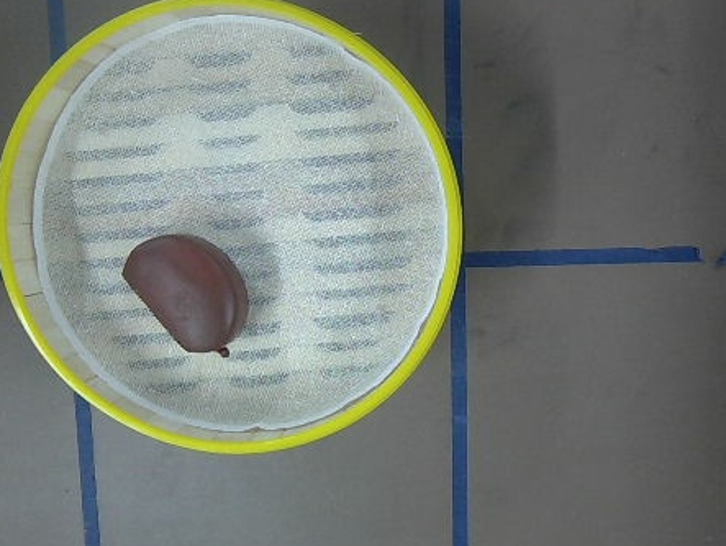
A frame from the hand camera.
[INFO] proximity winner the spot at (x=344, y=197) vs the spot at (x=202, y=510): spot at (x=344, y=197)
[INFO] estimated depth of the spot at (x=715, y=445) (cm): 47.4
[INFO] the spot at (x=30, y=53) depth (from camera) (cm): 48.4
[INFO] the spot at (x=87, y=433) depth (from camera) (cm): 50.7
